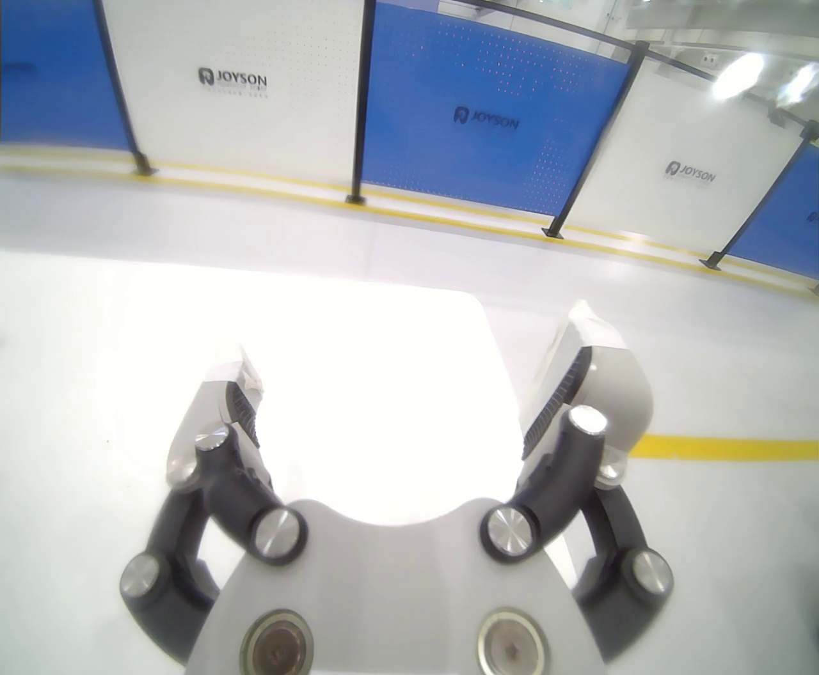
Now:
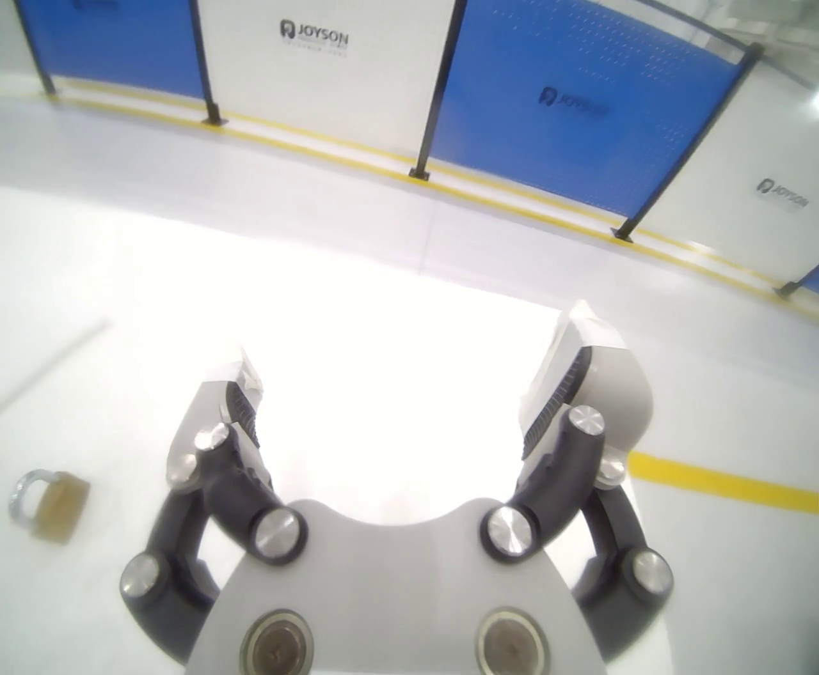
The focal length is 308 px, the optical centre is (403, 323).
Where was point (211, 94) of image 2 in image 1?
[138, 146]
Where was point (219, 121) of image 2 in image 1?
[149, 171]
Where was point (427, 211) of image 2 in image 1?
[366, 233]
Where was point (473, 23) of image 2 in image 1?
[382, 56]
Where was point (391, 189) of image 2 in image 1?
[330, 216]
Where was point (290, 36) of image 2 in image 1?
[210, 82]
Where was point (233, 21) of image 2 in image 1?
[152, 74]
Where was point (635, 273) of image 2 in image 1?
[571, 266]
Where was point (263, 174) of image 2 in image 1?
[197, 217]
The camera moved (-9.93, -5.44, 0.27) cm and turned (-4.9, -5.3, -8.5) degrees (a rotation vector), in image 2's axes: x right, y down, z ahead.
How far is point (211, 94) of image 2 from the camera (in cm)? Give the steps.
Match in image 1: (138, 146)
Lens distortion: too large to triangulate
Depth ~ 192.4 cm
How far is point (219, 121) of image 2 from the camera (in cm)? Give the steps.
Match in image 1: (149, 171)
Lens distortion: too large to triangulate
Depth ~ 202.7 cm
